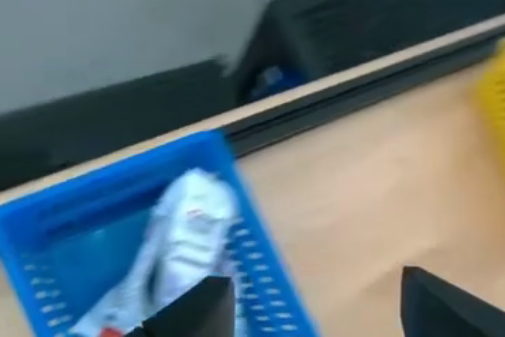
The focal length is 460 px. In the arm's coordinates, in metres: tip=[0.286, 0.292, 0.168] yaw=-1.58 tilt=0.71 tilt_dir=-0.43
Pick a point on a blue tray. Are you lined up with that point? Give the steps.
Blue tray: pixel (64, 233)
Going straight down, the gripper lands at: (193, 315)
Offset right in the picture ≈ -0.073 m
Offset up in the picture ≈ 0.040 m
Picture right, in the arm's axes = (cos(yaw), sin(yaw)) = (cos(-1.58), sin(-1.58)) = (-0.009, -1.000)
Picture up, in the arm's axes = (-sin(yaw), cos(yaw)) = (1.000, -0.009)
Move = offset right · picture right + offset up · picture up = -0.073 · (-0.009, -1.000) + 0.040 · (1.000, -0.009) = (0.041, 0.073) m
Target = tip + move = (0.286, 0.292) + (0.041, 0.073) = (0.327, 0.365) m
Length of the move = √(0.041² + 0.073²) = 0.084 m
Lined up (within 0.02 m)? 0.084 ≥ 0.02, so no
